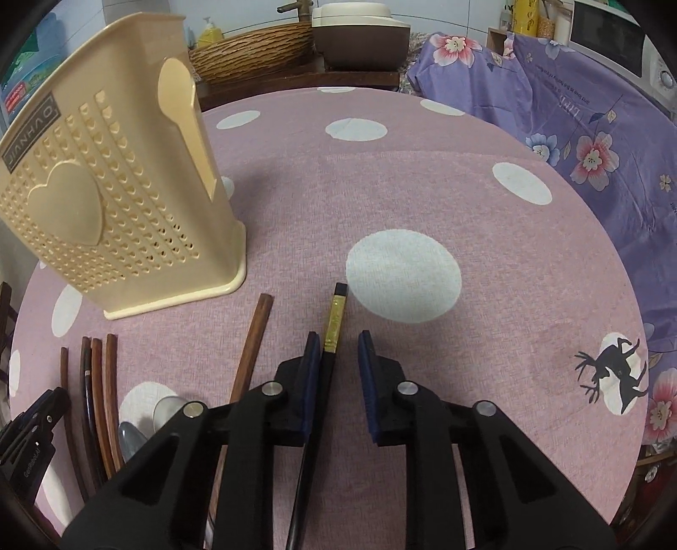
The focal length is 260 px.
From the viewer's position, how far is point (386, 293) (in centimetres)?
14.7

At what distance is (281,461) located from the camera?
0.098 m

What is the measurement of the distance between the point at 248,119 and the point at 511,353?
0.410 meters

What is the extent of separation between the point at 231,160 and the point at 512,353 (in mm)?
303

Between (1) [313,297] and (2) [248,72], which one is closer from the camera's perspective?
(1) [313,297]

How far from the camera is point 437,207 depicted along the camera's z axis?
186 millimetres

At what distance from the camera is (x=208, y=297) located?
0.150 meters

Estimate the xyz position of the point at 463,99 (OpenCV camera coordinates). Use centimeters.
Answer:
(29.9, -41.5, 46.5)

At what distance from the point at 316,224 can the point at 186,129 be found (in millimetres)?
109

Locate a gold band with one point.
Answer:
(332, 326)

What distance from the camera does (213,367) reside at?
0.127 m

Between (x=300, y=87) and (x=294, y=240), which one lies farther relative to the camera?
(x=300, y=87)

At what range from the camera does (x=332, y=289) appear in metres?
0.151

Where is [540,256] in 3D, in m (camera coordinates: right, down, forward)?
(0.154, -0.013, 0.155)

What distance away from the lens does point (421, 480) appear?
0.042 meters

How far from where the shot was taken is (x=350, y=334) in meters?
0.135

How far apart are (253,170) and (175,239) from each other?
0.147 meters

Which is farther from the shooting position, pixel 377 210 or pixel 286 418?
pixel 377 210
